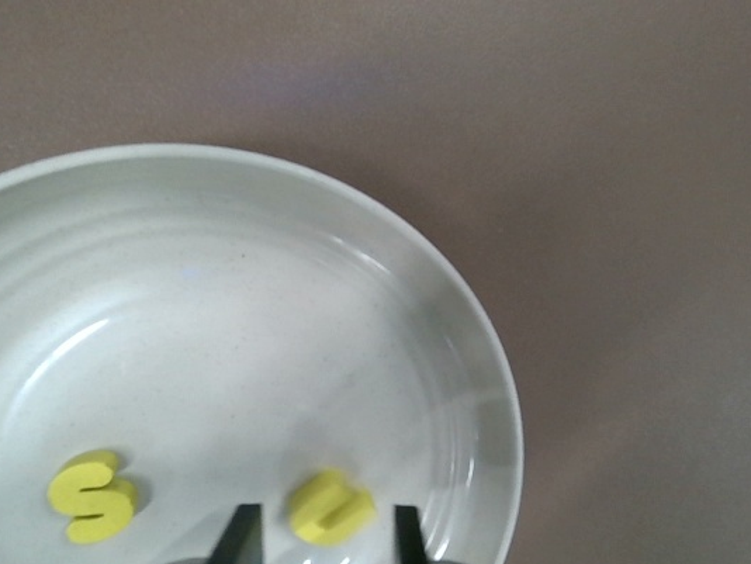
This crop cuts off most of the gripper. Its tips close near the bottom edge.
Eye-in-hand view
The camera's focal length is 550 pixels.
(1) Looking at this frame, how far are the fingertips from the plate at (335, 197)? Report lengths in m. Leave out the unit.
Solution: 0.099
